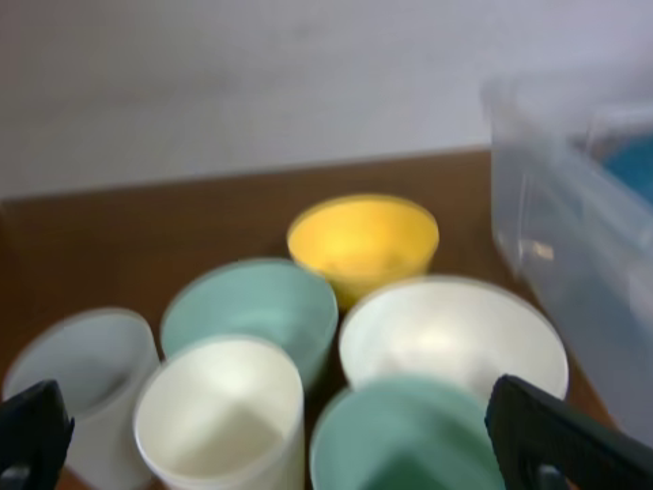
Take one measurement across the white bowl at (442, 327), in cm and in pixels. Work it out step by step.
True size ≈ 12.0 cm
Opposite edges: (343, 326), (563, 349)
Apparent size = √((563 − 343)² + (349 − 326)²) = 221 px
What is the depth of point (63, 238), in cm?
54.2
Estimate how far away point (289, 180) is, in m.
0.580
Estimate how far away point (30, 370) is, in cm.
23.6
